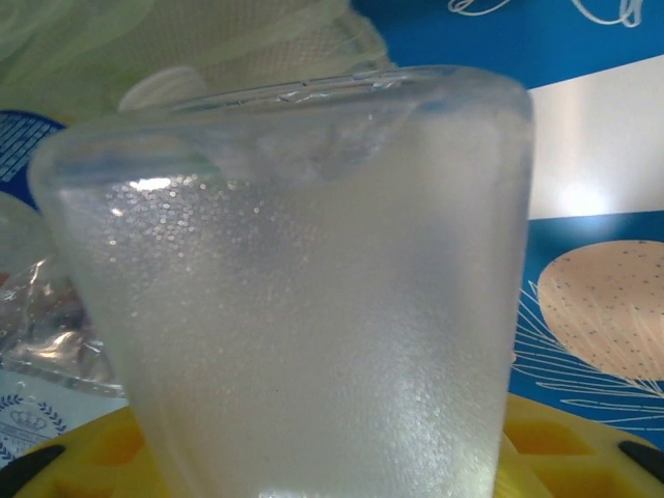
Is the spot at pixel [146, 74] out past 37cm from the camera? (yes/no) Answer: no
Could you estimate how far the spot at pixel [577, 84] is from the camera? Tell me briefly. Answer: 31.9cm or so.
Now determine: the spot at pixel [640, 220] or the spot at pixel [97, 387], which is farther from the camera? Answer in a sentence. Answer: The spot at pixel [640, 220] is further.
From the camera's viewpoint, is the spot at pixel [529, 450] closer in than the spot at pixel [566, 143]? (yes/no) Answer: yes
